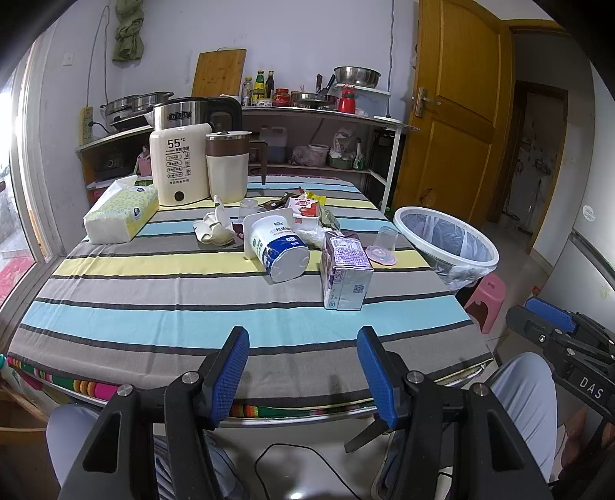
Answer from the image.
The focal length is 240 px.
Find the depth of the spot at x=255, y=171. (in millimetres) 1331 millimetres.
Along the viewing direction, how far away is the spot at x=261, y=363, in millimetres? 172 millimetres.
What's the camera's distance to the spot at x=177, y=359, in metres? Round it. 0.16 metres.
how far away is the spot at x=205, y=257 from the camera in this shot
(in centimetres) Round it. 28 centimetres.
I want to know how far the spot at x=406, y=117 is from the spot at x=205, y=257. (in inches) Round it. 64 inches.
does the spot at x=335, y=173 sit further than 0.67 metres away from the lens Yep.
